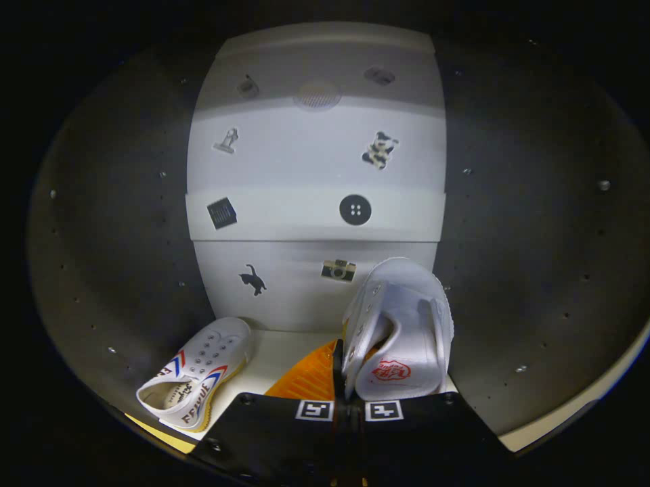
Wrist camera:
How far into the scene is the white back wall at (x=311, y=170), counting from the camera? 24.8 cm
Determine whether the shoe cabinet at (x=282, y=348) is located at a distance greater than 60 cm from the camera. No
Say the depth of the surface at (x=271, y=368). 23.0 cm
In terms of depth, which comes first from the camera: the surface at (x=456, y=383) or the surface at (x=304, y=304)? The surface at (x=456, y=383)
